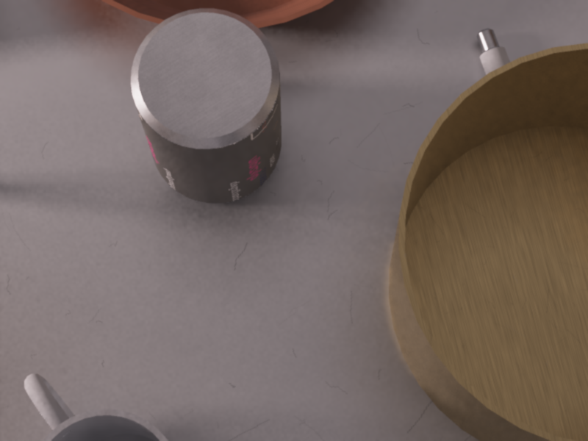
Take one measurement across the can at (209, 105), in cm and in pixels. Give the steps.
Actual size: about 7.1 cm
Endpoints: (143, 127), (279, 83)
Size in the image = sqrt((279 - 143)^2 + (127 - 83)^2) = 143 px
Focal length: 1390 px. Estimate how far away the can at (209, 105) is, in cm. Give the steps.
Depth = focal length * actual size / size in the image = 1390 * 7.1 / 143 = 69.0 cm
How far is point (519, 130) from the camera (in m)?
0.788
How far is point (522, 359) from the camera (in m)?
0.755
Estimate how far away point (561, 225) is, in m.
0.774
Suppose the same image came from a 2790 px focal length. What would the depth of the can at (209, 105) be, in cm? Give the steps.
Depth = focal length * actual size / size in the image = 2790 * 7.1 / 143 = 138.5 cm
